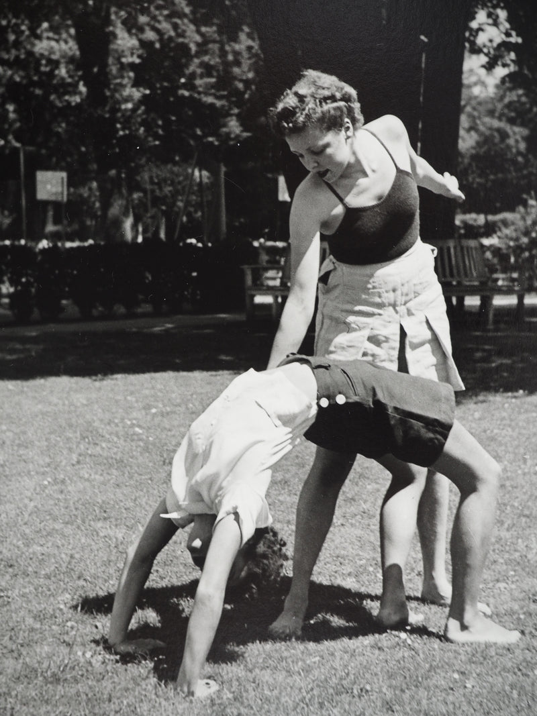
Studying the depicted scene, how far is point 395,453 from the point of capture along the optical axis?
3346 millimetres

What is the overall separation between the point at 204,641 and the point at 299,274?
4.38 feet

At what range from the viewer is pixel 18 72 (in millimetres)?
23391

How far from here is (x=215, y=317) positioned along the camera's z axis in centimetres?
1705

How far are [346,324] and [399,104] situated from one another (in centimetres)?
765

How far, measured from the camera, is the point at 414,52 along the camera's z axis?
382 inches

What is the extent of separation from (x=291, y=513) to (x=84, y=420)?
2964 millimetres

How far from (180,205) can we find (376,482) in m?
32.9

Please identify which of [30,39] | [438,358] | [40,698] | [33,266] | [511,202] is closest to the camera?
[40,698]

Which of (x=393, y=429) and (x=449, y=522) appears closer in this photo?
(x=393, y=429)

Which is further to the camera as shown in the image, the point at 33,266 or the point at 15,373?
the point at 33,266

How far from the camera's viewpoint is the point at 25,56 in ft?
73.9

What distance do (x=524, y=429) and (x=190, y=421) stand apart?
2611 mm

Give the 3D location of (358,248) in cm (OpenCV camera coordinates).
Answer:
(34, -42, 361)

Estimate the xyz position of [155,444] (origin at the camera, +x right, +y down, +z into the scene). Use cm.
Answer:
(-82, 62, 681)

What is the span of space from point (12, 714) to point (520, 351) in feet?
32.0

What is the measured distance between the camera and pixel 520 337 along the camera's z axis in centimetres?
1320

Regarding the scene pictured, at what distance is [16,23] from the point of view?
61.7 feet

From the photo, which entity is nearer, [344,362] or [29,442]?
[344,362]

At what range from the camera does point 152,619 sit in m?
3.84

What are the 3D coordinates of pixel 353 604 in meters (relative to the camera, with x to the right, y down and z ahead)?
(0.36, 1.05, 4.01)

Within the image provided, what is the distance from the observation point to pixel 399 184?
141 inches

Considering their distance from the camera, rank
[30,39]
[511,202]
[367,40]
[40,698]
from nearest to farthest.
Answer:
[40,698] < [367,40] < [30,39] < [511,202]
